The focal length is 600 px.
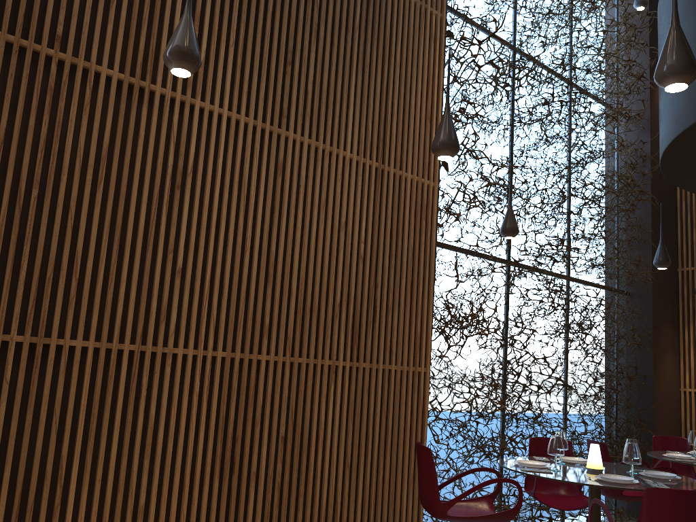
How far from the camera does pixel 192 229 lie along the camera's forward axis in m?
4.57

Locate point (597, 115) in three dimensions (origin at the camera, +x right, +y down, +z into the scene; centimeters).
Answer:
(358, -231, 864)

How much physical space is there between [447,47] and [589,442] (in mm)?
4937

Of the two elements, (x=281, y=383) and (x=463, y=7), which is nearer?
(x=281, y=383)

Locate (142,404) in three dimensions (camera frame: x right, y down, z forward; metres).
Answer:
(-1.44, 0.89, 4.23)

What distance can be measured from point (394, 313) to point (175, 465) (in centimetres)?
245

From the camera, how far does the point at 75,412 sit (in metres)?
4.00

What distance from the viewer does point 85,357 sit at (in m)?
4.07

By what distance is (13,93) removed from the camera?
12.9 feet

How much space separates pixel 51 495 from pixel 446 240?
476cm

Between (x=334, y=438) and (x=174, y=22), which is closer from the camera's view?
(x=174, y=22)

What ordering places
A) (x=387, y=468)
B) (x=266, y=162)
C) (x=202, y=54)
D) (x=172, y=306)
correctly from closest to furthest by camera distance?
(x=172, y=306) < (x=202, y=54) < (x=266, y=162) < (x=387, y=468)

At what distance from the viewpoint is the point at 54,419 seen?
3.88 meters

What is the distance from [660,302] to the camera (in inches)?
368

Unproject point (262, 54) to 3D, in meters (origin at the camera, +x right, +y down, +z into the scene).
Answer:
(-0.73, -1.90, 5.15)

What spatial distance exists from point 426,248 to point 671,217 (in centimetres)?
585

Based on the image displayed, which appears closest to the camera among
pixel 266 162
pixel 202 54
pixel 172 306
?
pixel 172 306

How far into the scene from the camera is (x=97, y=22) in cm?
425

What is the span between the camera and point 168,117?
4581 mm

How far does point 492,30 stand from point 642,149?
353 cm

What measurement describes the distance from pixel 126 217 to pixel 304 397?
2.07 meters

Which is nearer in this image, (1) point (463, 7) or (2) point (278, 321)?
(2) point (278, 321)

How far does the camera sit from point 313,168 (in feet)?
17.7
